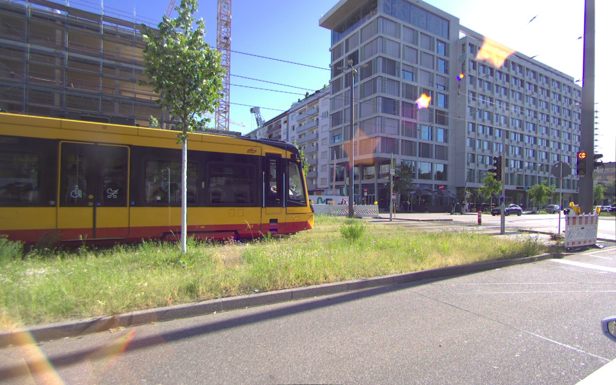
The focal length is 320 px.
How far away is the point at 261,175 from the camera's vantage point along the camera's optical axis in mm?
10273

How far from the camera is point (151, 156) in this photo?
8.70 metres

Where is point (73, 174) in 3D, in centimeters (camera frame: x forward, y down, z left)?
(814, -51, 610)

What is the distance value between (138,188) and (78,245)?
8.01ft

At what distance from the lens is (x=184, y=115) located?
6.68 metres

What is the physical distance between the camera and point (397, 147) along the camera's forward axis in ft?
172

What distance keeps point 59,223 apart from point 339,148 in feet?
175

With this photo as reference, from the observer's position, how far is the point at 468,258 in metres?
7.13

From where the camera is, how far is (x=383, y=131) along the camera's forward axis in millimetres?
50819

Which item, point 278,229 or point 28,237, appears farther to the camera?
point 278,229

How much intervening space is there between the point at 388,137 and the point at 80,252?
4877 cm

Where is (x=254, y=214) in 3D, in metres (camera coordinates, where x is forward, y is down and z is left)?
(10.15, 0.61, 1.80)

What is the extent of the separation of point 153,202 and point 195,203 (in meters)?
1.11

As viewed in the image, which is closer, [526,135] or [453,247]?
[453,247]

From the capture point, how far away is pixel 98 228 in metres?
8.13

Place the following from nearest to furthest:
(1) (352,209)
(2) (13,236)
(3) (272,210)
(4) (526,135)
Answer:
1. (2) (13,236)
2. (3) (272,210)
3. (1) (352,209)
4. (4) (526,135)

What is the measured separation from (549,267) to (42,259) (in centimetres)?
1123

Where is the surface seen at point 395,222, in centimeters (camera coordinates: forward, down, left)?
(1904, 158, -513)

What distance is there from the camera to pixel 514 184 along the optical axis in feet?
220

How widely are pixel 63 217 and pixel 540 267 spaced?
11.3 m

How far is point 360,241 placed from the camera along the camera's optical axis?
9.35 m

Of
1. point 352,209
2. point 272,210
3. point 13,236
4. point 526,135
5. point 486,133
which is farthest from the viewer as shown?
point 526,135
